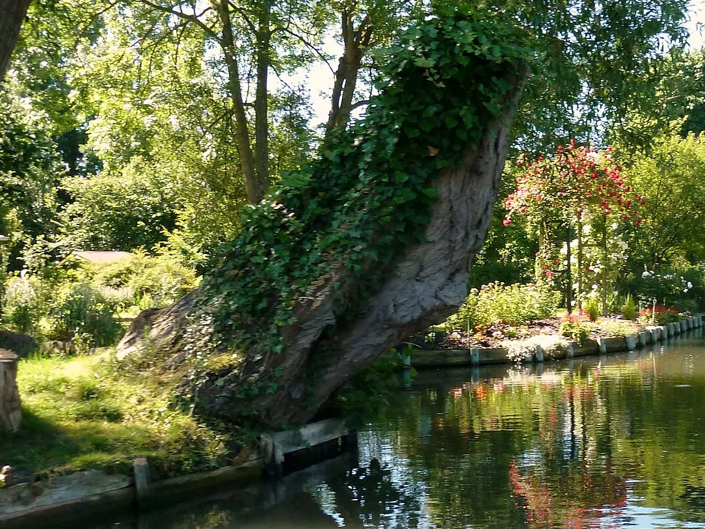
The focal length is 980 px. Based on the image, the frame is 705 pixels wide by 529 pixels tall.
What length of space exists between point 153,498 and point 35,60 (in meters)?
9.09

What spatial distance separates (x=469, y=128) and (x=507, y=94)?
55 cm

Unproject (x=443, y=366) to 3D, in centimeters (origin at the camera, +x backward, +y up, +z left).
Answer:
(-2075, -216, -195)

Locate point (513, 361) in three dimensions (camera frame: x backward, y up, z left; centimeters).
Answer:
(-2121, -212, -353)

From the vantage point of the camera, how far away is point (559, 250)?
87.6 feet

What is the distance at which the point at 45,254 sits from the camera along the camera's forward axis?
1895 cm

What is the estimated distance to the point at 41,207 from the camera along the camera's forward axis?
2870 cm

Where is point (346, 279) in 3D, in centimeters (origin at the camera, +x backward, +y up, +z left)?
(-956, -15, 5)

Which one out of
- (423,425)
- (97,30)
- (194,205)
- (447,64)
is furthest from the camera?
(194,205)

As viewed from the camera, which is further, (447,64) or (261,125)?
(261,125)

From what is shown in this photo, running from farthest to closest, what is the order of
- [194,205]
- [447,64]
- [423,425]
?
[194,205] → [423,425] → [447,64]

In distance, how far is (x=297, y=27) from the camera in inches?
734

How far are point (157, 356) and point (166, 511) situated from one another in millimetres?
2020

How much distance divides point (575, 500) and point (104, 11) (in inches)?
494

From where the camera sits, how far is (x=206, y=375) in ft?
32.3

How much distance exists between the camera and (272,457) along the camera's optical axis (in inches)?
392

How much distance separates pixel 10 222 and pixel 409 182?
38.3ft

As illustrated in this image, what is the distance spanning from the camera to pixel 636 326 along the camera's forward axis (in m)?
26.1

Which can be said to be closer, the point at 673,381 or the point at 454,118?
the point at 454,118

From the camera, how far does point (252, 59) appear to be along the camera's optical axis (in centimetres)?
1850

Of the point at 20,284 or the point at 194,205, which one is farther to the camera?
the point at 194,205

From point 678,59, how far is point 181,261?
33.3 ft

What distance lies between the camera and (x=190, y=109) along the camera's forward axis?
63.5 feet
